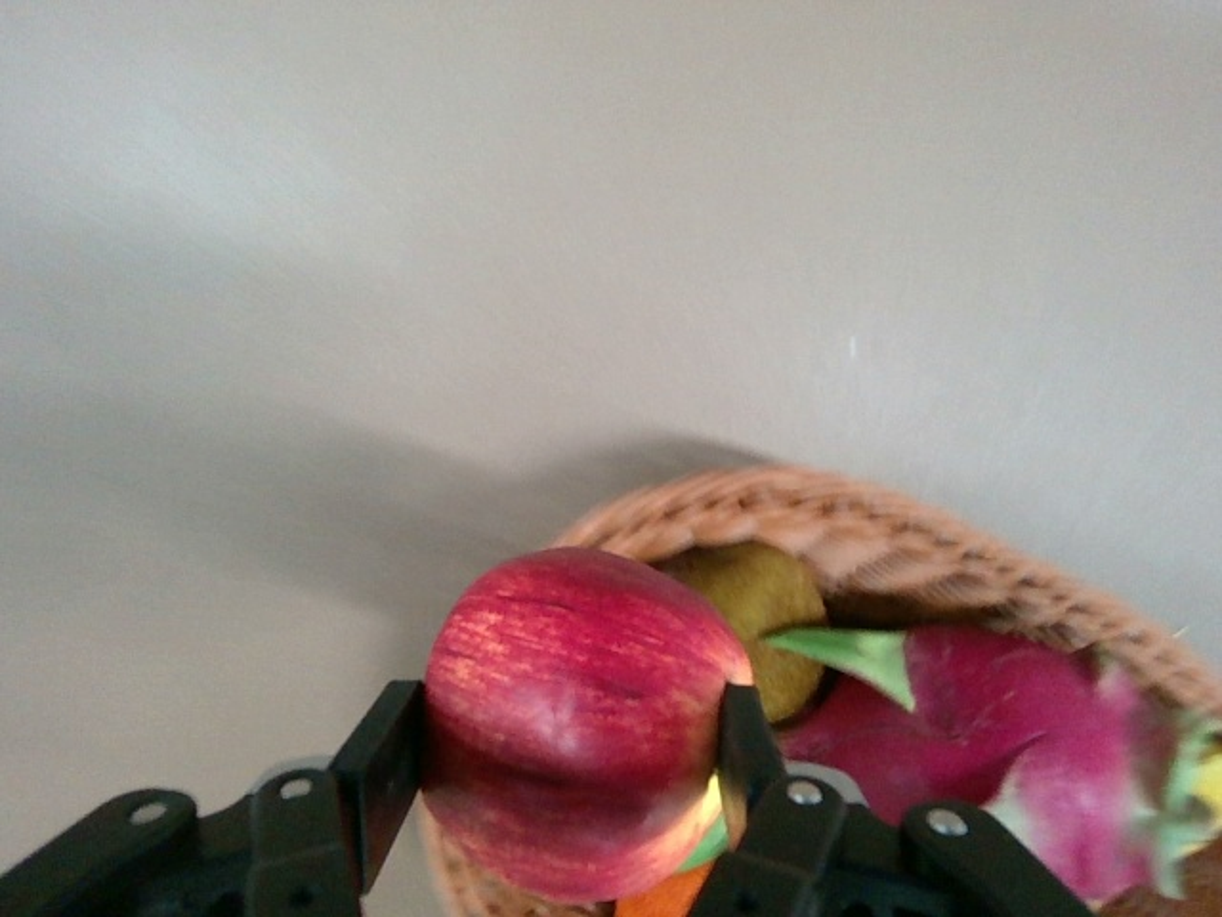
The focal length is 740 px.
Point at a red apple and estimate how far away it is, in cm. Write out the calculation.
Position in the image: (579, 669)
Endpoints: (426, 686), (714, 761)
Span in the image = √((714 - 426)² + (761 - 686)²) = 298 px
Real span ≈ 5.8 cm
Distance = focal length · real span / span in the image = 740 · 5.8 / 298 = 14.4 cm
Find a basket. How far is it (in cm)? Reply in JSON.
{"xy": [892, 562], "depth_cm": 26.8}
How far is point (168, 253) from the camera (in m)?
0.288
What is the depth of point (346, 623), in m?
0.316
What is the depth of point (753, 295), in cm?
30.2
